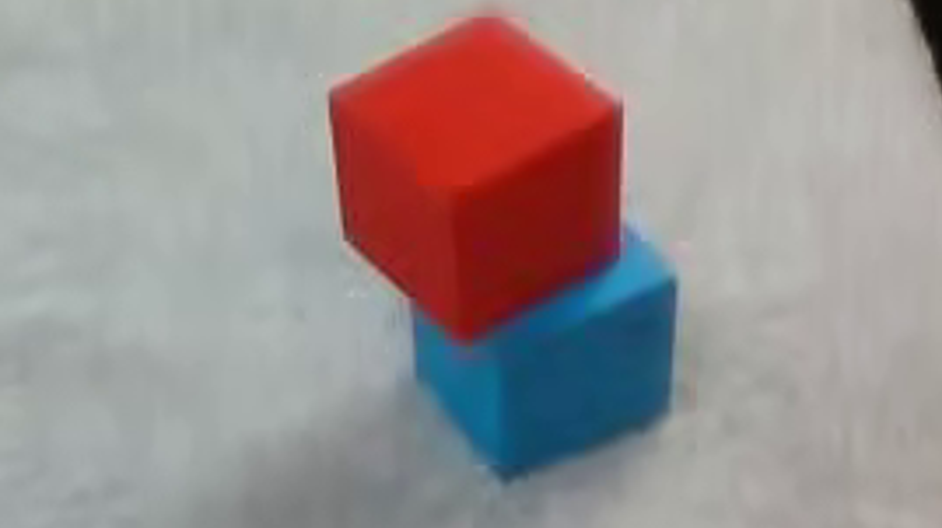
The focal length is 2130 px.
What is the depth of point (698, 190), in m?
0.461
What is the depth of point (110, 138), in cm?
49.8
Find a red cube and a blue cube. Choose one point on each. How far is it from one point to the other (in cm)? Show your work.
Red cube: at (474, 148), depth ≈ 36.4 cm
Blue cube: at (576, 372), depth ≈ 39.4 cm
Offset across the image ≈ 4.4 cm
Depth offset = 39.4 − 36.4 = 3.0 cm
Total distance = √(offset across the image² + depth offset²) = √(4.4² + 3.0²) = 5.3 cm
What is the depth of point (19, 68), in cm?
52.0
